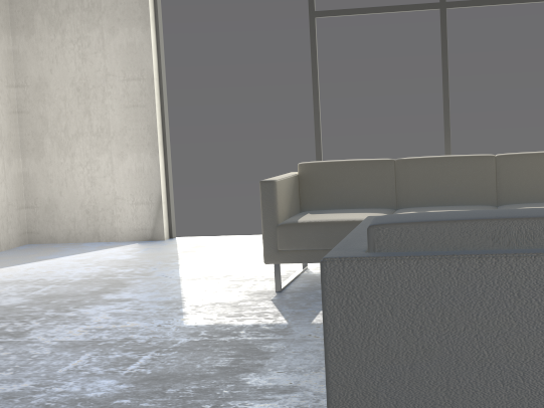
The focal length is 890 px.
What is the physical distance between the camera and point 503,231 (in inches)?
67.7

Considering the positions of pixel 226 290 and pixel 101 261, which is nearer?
pixel 226 290

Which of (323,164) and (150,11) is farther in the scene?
(150,11)

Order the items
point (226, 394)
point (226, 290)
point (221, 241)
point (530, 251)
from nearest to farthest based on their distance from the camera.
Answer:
point (530, 251), point (226, 394), point (226, 290), point (221, 241)

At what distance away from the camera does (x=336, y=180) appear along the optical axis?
515 cm

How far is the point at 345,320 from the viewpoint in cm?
174

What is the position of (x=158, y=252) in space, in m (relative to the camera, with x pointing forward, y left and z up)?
(6.58, 0.83, -0.36)

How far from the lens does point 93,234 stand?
293 inches

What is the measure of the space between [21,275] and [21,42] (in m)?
2.44

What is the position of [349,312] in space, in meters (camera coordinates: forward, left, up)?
(1.74, -0.15, -0.21)

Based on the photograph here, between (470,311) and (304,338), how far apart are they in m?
1.98

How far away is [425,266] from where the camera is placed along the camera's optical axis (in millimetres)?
1696

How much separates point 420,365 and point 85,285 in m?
3.81

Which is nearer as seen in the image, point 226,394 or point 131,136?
point 226,394

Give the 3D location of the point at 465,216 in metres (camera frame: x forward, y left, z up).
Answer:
(1.77, -0.39, -0.03)

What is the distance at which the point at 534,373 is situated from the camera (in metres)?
1.67

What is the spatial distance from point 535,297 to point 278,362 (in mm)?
1733

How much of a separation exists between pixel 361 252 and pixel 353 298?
0.34ft

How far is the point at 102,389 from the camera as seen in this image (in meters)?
3.06

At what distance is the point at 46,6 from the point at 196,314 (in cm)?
403

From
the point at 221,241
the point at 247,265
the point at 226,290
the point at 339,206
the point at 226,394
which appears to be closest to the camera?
the point at 226,394

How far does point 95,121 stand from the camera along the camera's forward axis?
7355 mm

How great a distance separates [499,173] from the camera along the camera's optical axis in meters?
4.94
